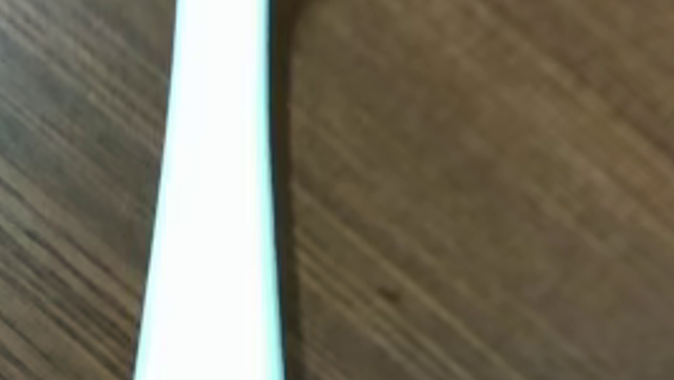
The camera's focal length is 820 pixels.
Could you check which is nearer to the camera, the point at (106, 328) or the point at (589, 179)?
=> The nearer one is the point at (106, 328).
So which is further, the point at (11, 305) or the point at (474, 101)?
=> Looks like the point at (474, 101).
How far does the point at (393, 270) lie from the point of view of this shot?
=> Looks like 0.121 m.
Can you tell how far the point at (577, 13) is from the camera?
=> Close to 0.136 m.
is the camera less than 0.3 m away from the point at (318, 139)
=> Yes
